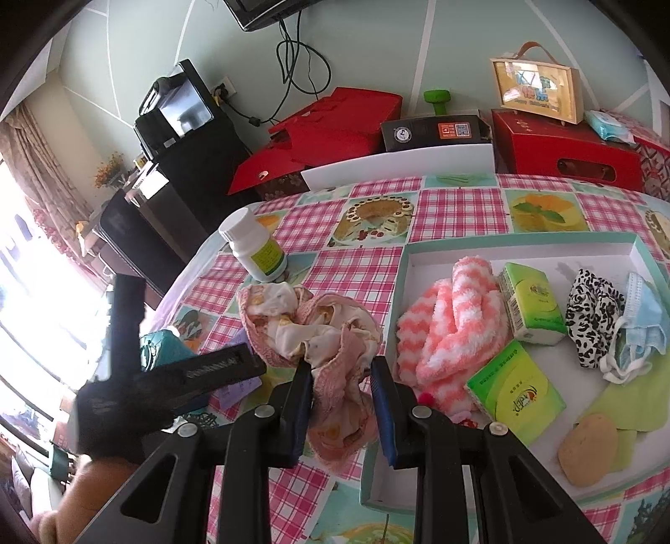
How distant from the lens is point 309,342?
11.0 centimetres

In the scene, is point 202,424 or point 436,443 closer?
point 436,443

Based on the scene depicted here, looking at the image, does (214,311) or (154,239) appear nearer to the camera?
(214,311)

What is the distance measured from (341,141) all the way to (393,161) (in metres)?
0.113

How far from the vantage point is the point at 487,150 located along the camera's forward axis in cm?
33.2

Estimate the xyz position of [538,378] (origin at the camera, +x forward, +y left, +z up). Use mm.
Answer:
(121, -126, -53)

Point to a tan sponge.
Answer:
[586, 452]

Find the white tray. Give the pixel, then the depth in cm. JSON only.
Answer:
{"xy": [524, 247], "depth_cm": 20.4}

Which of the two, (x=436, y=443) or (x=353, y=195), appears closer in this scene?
(x=436, y=443)

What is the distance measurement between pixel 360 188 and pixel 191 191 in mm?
567

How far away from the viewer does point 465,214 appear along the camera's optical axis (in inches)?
11.31

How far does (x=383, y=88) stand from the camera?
54.0 centimetres

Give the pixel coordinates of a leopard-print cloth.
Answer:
(595, 314)

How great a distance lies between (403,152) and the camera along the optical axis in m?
0.405

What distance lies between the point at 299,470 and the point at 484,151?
505 millimetres

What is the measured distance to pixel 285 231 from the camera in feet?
1.413

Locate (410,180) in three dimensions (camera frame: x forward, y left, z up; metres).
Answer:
(0.381, -0.115, 0.188)

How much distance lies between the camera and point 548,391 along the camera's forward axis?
114 mm

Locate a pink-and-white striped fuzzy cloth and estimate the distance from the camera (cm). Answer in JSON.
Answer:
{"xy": [448, 327], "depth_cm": 17.9}

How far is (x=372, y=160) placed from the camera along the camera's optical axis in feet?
1.451

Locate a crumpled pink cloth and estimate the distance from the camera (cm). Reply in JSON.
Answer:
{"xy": [318, 331], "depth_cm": 11.7}

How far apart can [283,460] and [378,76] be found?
31.56 inches

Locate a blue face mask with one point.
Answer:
(645,327)
